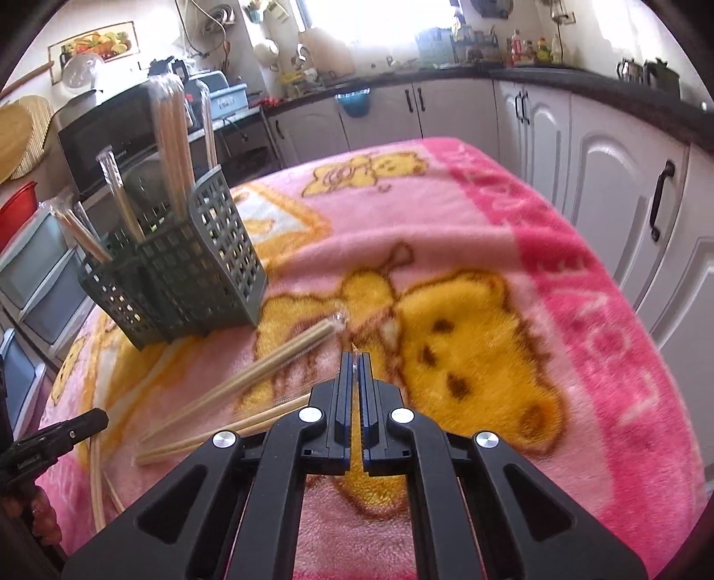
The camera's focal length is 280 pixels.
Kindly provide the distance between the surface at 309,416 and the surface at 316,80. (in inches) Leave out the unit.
75.6
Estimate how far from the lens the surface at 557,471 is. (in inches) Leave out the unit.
3.4
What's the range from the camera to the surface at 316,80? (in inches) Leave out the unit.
53.5
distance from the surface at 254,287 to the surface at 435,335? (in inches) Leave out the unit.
6.2
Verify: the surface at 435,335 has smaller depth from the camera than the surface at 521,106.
yes
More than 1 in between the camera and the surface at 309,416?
yes
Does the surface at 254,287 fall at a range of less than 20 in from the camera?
yes
